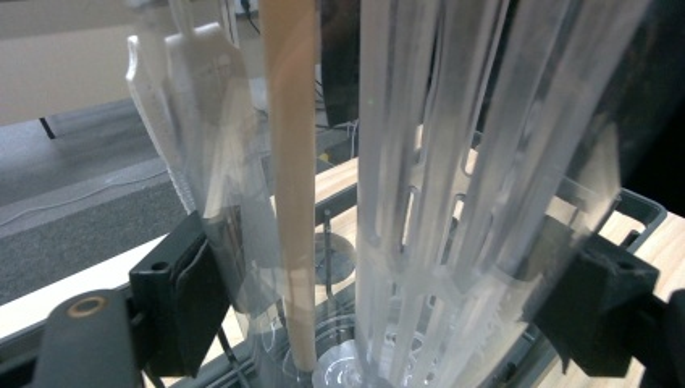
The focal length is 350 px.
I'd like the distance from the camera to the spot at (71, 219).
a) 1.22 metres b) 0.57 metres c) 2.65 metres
a)

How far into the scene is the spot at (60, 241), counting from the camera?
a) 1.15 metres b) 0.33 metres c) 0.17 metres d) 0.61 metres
a)

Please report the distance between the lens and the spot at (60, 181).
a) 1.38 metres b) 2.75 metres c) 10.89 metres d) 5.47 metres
a)

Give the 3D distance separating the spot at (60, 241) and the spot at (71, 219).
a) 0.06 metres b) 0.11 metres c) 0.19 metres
b)

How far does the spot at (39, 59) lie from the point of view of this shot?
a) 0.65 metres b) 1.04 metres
b)

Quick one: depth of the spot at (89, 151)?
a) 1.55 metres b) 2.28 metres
a)

